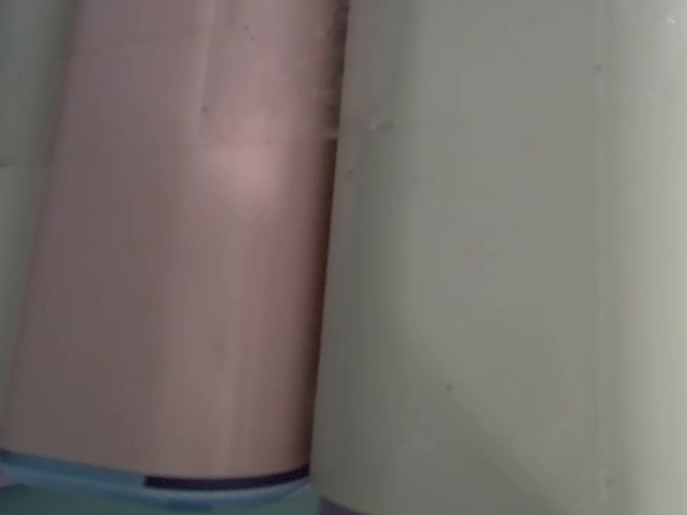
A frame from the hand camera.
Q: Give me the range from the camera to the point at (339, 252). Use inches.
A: 3.4
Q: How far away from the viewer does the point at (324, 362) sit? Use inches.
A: 3.4
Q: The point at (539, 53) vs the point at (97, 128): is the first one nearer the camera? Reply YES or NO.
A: YES
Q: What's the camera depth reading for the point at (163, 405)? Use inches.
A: 3.3
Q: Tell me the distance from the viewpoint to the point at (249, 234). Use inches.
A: 3.5
